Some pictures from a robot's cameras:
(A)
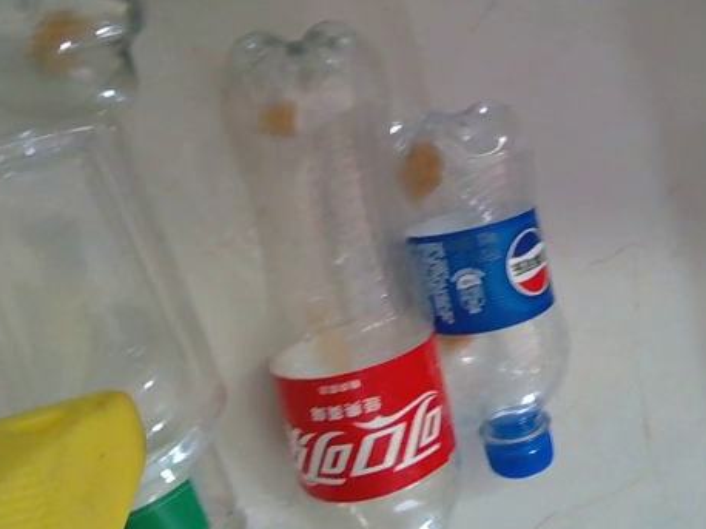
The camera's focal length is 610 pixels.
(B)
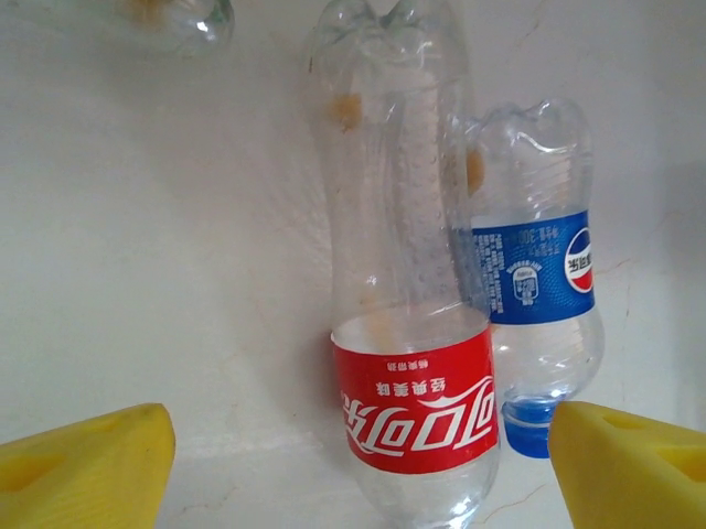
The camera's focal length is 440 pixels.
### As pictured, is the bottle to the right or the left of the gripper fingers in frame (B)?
right

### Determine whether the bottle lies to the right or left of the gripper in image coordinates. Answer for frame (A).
right

